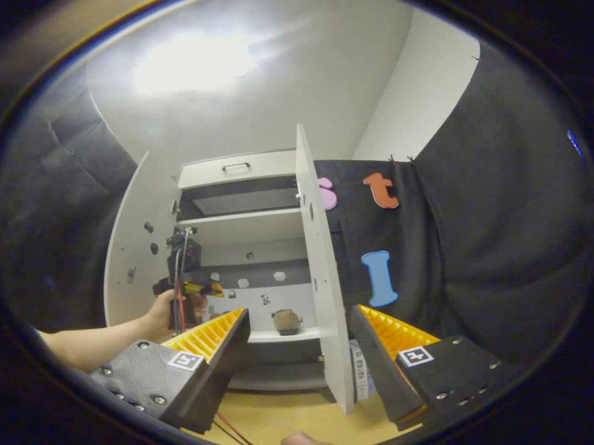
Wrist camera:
### What is the depth value of the cabinet seen at [247, 247]? Roughly is fine. Tell me briefly. Don't guess: give None if it isn't shown.
The z-distance from the camera to the cabinet seen at [247, 247] is 91 cm.

